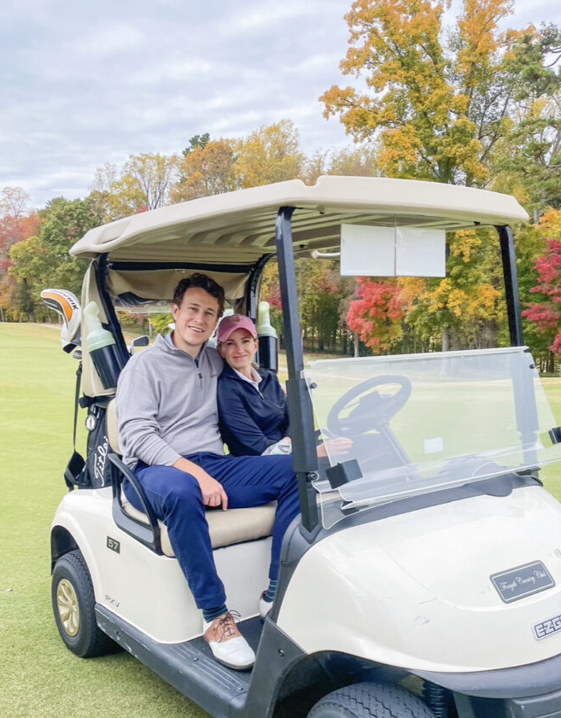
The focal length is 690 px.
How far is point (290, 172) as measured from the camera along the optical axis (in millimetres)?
31052

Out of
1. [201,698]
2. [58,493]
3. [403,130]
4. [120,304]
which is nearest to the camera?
[201,698]

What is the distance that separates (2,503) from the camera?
533 centimetres

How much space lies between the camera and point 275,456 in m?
2.53

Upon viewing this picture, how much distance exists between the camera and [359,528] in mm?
1906

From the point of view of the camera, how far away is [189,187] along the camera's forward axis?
35370 millimetres

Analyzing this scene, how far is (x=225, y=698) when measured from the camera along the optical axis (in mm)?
1994

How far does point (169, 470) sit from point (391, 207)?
1.13m

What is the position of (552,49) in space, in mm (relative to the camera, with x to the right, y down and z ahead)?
(6966, -7911, 18388)

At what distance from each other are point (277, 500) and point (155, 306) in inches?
57.2

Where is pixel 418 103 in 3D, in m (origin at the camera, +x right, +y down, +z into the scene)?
(3.65, -6.73, 18.83)

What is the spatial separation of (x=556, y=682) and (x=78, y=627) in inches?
76.3

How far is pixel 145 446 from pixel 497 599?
1334 mm

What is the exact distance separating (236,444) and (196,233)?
34.2 inches

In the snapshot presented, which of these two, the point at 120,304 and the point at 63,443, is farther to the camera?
the point at 63,443

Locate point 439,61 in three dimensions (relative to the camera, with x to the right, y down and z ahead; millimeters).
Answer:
(4305, -8070, 19413)

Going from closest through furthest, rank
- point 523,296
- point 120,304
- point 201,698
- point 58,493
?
1. point 201,698
2. point 120,304
3. point 58,493
4. point 523,296

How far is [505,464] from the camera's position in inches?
89.5

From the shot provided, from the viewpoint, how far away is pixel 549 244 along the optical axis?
2112 cm

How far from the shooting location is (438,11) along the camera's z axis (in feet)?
62.7

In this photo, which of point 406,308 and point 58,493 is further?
point 406,308

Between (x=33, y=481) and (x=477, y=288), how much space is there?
1354cm
